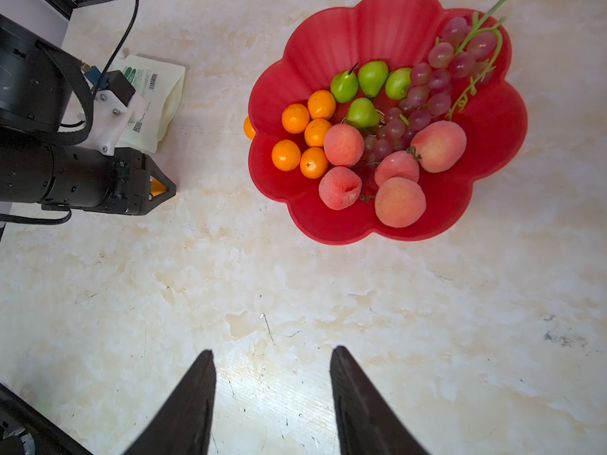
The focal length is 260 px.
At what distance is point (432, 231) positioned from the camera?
22.6 cm

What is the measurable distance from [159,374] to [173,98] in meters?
0.370

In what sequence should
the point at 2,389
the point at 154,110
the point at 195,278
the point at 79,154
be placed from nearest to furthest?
the point at 79,154, the point at 195,278, the point at 154,110, the point at 2,389

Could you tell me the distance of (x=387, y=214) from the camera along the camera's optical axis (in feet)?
0.754

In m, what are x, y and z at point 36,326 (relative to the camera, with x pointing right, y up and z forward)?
(-0.454, -0.159, 0.388)

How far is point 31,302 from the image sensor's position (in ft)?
1.305

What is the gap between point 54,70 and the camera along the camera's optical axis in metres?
0.160

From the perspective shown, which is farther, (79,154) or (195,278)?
(195,278)

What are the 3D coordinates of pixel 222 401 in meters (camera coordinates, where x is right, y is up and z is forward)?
(-0.097, -0.192, 0.300)

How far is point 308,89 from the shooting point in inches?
12.06

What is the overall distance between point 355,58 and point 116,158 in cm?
28.7

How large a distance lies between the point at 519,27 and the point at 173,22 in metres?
0.483

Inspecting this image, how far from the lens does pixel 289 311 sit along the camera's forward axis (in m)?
0.297

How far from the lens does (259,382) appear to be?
0.294m

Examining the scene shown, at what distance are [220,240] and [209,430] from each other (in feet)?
0.848

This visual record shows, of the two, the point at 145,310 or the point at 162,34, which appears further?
the point at 162,34

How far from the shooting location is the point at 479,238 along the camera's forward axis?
0.870 feet
